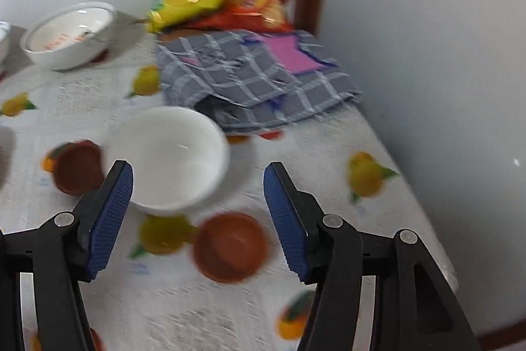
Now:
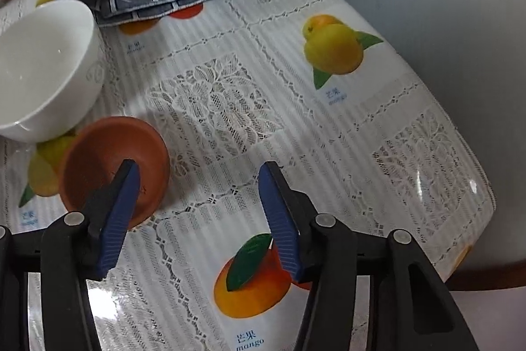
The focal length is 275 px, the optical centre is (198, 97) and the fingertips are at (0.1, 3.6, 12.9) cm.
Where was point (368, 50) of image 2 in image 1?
[386, 180]
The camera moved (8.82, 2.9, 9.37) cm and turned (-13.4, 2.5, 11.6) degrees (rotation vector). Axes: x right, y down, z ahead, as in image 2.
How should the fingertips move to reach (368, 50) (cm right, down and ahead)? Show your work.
Same point in image 1: (386, 180)
Lens distortion: too large to triangulate
Estimated depth ≈ 19.5 cm
Right of the camera ≈ 14.1 cm
Down from the camera ≈ -4.0 cm
Offset = (right, down, depth) - fingertips = (14.1, -4.0, 19.5) - (0.1, 3.6, 12.9) = (14.0, -7.6, 6.6) cm
Between the fingers? no
